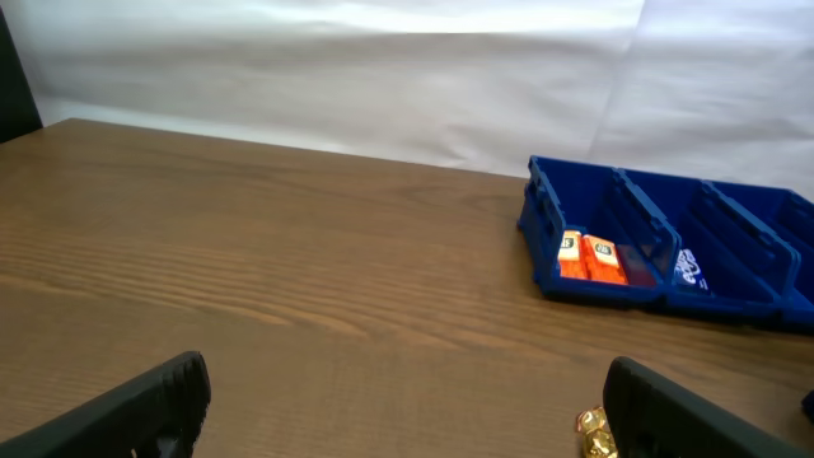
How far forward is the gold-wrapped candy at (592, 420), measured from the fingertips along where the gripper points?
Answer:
about 12.1 cm
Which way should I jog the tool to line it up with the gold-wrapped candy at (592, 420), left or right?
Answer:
right
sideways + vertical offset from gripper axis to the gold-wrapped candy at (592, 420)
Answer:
right: 11.9 cm, down: 15.6 cm
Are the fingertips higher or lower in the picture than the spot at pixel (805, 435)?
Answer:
higher
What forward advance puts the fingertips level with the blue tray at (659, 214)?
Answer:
about 28.2 cm
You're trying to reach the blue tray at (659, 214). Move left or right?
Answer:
right
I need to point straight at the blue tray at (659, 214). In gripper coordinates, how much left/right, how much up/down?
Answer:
right: 21.9 cm, down: 7.9 cm
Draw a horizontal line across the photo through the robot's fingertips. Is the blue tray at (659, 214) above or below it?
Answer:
above
